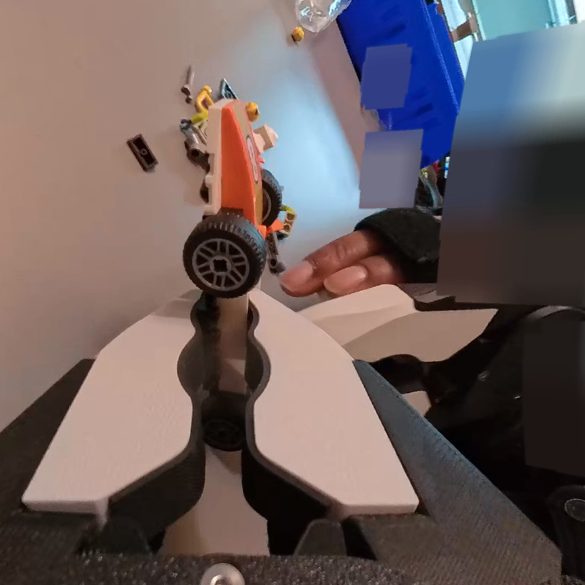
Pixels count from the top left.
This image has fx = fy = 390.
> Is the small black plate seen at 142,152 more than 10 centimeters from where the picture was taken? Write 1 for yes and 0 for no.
1
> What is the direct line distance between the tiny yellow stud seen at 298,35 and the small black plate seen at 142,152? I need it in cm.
~30.3 centimeters
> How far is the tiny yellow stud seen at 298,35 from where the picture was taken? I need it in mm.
~414 millimeters
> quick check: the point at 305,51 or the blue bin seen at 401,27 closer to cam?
The point at 305,51
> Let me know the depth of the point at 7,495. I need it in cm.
~5.3 centimeters
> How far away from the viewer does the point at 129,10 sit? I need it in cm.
~21.3 centimeters
